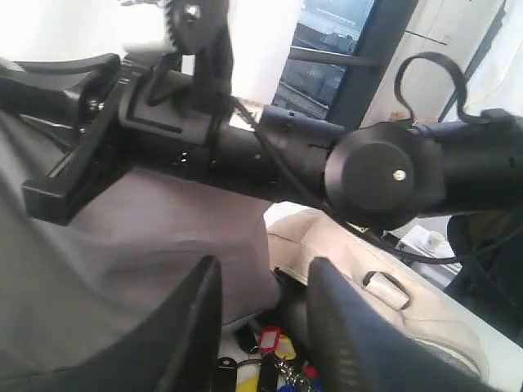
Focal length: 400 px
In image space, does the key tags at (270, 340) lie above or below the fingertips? below
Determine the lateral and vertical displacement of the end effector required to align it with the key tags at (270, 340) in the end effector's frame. 0.9 centimetres to the right, then 22.8 centimetres down
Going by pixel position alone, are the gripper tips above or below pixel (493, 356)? above
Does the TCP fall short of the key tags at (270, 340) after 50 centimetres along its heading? no
